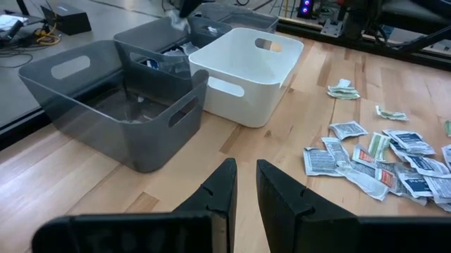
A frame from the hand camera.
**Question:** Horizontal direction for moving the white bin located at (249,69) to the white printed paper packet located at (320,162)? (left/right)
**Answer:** right

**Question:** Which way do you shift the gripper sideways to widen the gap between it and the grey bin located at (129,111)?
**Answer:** right

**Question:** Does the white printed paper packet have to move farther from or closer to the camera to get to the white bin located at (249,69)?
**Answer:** farther

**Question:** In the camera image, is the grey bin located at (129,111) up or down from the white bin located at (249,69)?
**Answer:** down

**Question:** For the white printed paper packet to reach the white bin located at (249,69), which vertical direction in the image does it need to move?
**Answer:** up

